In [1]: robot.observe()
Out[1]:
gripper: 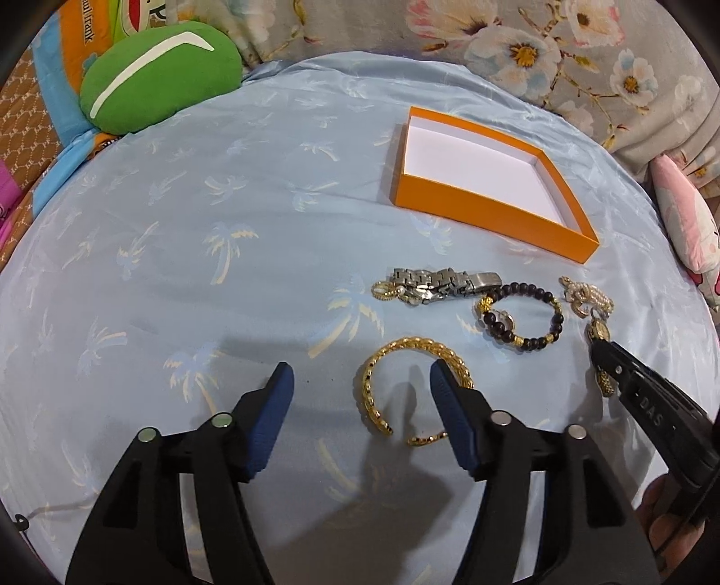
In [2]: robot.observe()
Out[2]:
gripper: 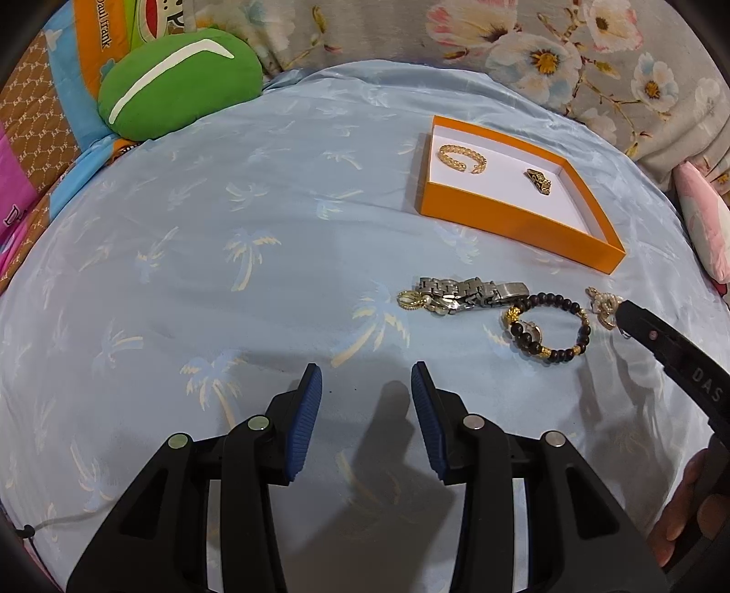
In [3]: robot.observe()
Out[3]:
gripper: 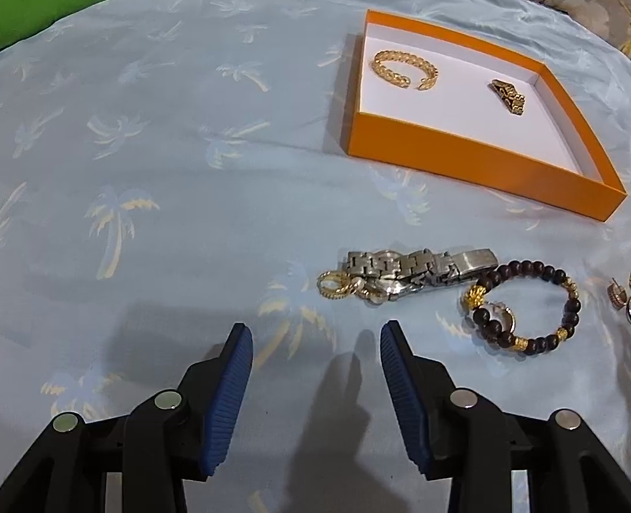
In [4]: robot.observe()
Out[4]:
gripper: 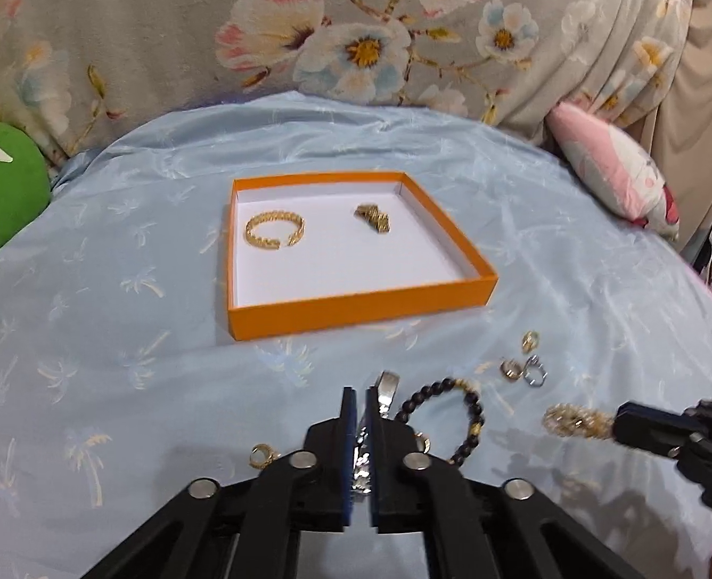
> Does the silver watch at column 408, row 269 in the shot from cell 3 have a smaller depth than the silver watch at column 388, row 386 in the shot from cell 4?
yes
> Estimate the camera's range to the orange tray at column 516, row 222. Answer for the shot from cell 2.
roughly 19.5 centimeters
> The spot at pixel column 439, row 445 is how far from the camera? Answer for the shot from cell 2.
roughly 7.3 centimeters
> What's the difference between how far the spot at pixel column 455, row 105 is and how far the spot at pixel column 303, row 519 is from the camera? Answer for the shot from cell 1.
roughly 31.0 centimeters
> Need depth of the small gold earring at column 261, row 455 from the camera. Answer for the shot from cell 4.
roughly 15.5 centimeters
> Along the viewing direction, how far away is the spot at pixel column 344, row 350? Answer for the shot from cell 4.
roughly 21.7 centimeters
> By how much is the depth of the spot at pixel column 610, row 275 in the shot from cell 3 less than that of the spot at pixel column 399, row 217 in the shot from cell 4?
18.1 centimeters
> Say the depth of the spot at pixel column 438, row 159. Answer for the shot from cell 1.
roughly 27.9 centimeters
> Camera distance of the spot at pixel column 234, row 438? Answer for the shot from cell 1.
roughly 6.7 centimeters
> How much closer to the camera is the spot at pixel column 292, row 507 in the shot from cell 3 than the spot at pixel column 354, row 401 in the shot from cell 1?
2.3 centimeters
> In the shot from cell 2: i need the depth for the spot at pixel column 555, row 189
roughly 28.2 centimeters
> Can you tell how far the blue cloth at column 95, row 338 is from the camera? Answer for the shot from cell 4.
roughly 19.5 centimeters
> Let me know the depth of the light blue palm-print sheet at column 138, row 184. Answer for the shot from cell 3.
roughly 17.7 centimeters
